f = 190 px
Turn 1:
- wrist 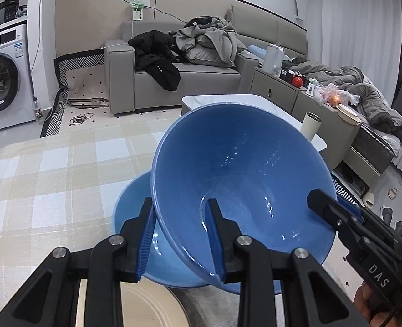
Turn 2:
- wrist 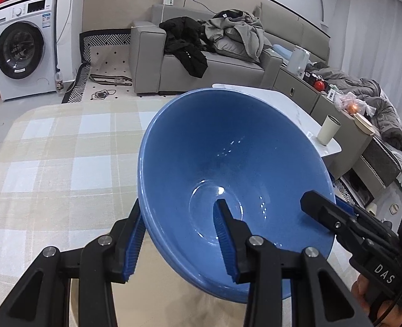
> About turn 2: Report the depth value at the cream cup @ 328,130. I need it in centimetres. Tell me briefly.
Somewhere near 99.7 cm.
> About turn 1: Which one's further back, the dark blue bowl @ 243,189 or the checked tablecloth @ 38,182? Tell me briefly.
the checked tablecloth
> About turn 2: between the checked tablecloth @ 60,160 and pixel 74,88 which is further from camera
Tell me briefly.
Looks like pixel 74,88.
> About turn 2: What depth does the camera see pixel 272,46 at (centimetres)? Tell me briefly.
Somewhere near 218.6 cm.
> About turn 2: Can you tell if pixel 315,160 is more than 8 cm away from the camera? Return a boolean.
True
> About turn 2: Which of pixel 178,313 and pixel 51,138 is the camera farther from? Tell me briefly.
Probably pixel 51,138.
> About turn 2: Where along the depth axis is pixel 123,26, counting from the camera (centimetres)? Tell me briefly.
About 193.3 cm from the camera.
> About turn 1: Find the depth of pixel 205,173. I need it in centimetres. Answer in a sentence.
It's roughly 20.5 cm from the lens.
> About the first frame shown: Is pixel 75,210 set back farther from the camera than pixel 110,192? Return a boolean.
False
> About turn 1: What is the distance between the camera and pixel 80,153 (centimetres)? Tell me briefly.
About 50.3 cm from the camera.
